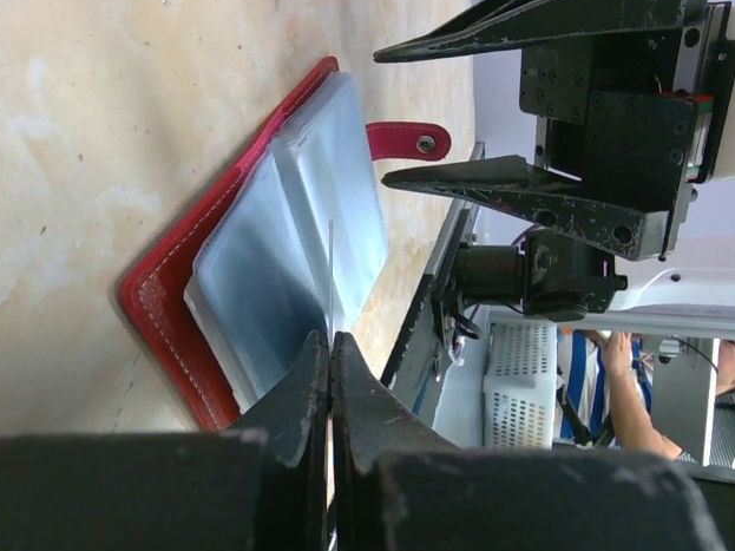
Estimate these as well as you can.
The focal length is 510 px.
1. Pixel (x=343, y=28) and pixel (x=643, y=238): which one is nearer to the camera?
The nearer one is pixel (x=643, y=238).
2. Tell me the distance between the camera and pixel (x=91, y=230). A rough figure will do.
11 centimetres, roughly.
3. How far back from the lens is pixel (x=699, y=414)? A rough figure will do.
Maybe 109 centimetres.
4. What's the distance to pixel (x=662, y=286) from the camera position? A rough figure will do.
Estimated at 46 centimetres.
5. If I drew a straight line from pixel (x=643, y=238) to pixel (x=343, y=28), how long would it be? A rough figure will do.
roughly 16 centimetres
